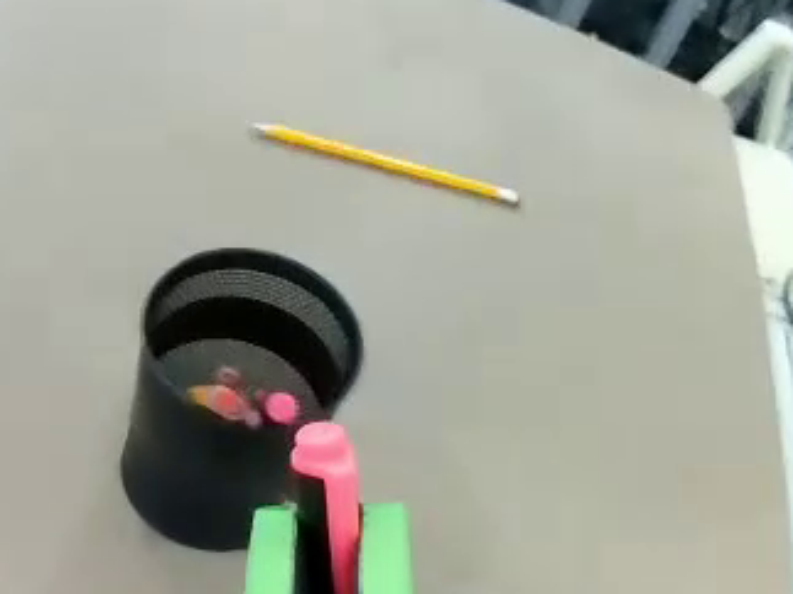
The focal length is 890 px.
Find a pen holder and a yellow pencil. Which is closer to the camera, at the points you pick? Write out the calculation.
Pen holder: at (251, 325), depth ≈ 36.6 cm
Yellow pencil: at (278, 133), depth ≈ 55.1 cm
Compare the depths: 36.6 < 55.1
Answer: pen holder
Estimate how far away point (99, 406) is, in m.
0.40
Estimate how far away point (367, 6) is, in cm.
69.2
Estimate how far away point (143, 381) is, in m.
0.31
